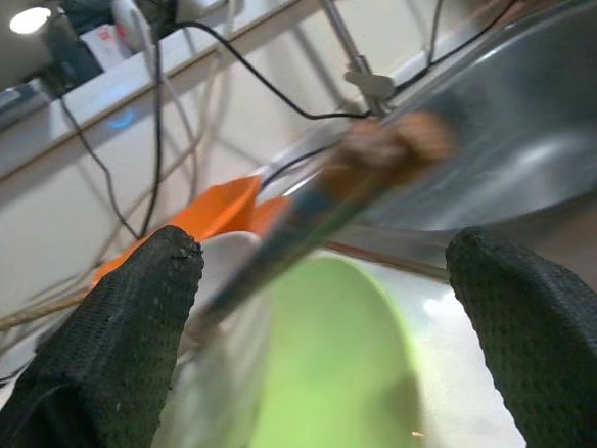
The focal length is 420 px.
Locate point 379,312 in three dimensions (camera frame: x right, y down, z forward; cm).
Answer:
(3.5, 3.9, 18.0)

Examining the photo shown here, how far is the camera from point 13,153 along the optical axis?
17.55 inches

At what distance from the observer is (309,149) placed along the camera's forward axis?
0.598 metres

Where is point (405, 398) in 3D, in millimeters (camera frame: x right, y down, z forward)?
(36, 59, 140)

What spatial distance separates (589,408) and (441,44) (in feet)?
2.404

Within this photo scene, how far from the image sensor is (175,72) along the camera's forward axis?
51.5 cm

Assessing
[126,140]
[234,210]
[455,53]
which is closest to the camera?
[234,210]

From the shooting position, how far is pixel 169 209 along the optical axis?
537 mm

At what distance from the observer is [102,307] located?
0.223 feet

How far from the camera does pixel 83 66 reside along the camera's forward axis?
0.523 m

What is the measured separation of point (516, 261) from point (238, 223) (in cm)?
27.1

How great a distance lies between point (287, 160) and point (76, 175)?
0.274 meters

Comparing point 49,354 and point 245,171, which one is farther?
point 245,171

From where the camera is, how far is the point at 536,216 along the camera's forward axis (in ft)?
0.648

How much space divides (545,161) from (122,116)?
57.3 cm

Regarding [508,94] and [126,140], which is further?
[508,94]

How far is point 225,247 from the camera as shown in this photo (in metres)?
0.203

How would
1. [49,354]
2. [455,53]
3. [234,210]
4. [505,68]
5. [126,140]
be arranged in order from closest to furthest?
[49,354]
[234,210]
[126,140]
[505,68]
[455,53]

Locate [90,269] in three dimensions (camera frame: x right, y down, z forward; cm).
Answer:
(-25.4, 5.6, 49.4)

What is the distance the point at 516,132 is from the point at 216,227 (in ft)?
1.647

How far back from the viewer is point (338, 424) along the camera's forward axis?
0.146 m

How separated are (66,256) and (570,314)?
0.536m
